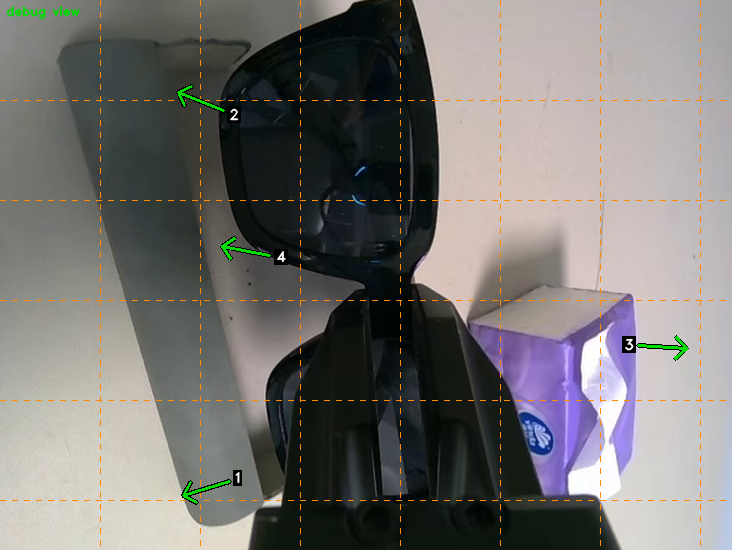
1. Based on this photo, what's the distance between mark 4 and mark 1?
about 10 centimeters
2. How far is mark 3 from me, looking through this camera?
about 55 centimeters
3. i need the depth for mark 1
about 18 centimeters
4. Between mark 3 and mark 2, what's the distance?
about 60 centimeters
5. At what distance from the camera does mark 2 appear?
about 16 centimeters
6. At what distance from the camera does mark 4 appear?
about 18 centimeters
